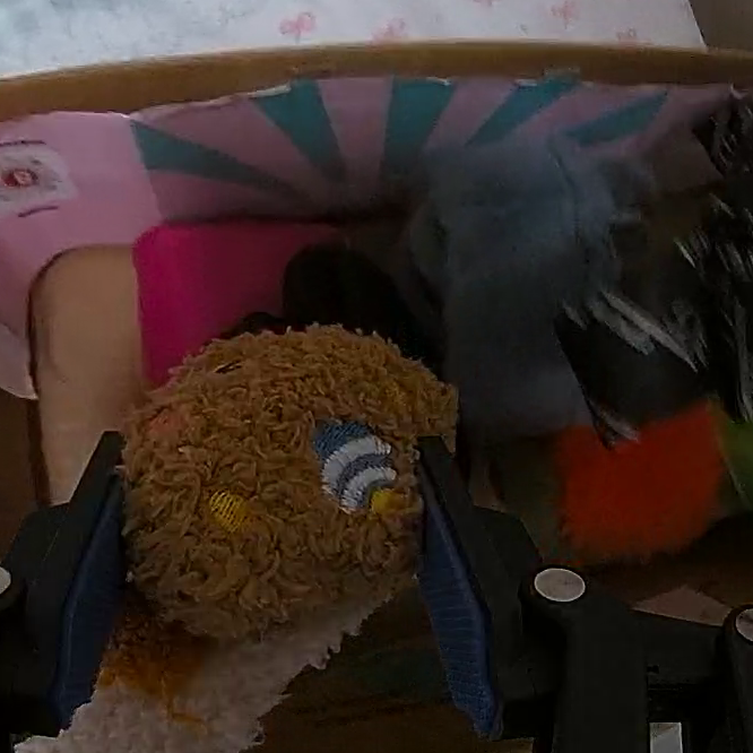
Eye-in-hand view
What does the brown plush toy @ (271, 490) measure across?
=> Looks like 45 millimetres.
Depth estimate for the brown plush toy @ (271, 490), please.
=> Around 100 millimetres.
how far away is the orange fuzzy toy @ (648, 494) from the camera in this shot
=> 189 millimetres from the camera.
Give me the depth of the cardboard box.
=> The camera is 150 millimetres from the cardboard box.
